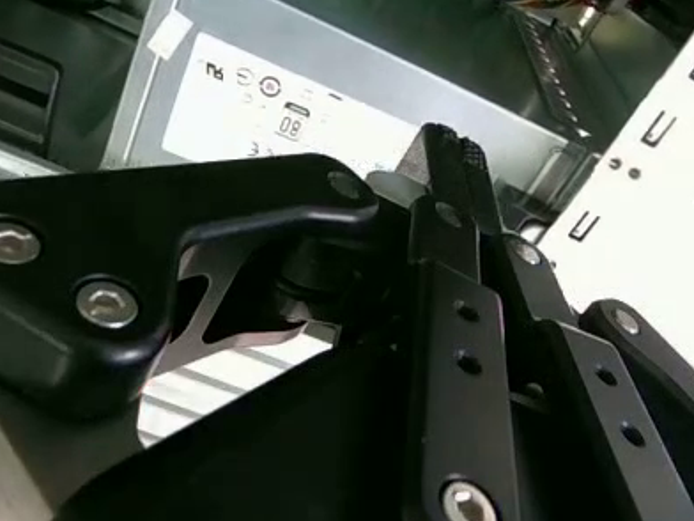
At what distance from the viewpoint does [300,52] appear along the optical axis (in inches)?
8.09

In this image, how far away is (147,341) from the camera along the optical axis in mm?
74

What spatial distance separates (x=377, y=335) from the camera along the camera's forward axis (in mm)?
98

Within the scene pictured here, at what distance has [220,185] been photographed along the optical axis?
0.101 meters

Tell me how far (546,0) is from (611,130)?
0.123m

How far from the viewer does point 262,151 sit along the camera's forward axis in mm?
227

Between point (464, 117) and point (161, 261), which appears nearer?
point (161, 261)

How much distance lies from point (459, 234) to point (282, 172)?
32 mm

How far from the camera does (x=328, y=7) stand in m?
0.211

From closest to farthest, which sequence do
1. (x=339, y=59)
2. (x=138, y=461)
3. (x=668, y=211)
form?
(x=138, y=461) → (x=339, y=59) → (x=668, y=211)

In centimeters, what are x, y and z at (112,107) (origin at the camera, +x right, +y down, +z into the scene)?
(-9.7, -6.4, 29.3)

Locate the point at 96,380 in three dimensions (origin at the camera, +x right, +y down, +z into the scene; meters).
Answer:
(-0.025, 0.012, 0.072)

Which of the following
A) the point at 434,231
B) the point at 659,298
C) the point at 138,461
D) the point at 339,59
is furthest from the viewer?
the point at 659,298

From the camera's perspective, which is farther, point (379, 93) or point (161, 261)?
point (379, 93)

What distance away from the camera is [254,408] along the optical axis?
77 mm

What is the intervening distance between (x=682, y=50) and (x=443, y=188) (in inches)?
3.69

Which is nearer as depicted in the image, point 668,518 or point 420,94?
point 668,518

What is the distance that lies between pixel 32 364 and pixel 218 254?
0.098 feet

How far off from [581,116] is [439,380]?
0.180m

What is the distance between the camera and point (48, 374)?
0.235 ft

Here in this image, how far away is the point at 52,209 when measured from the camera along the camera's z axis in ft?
0.276

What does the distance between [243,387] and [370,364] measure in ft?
1.434

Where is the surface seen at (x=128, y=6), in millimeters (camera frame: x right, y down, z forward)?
(-110, -129, 353)
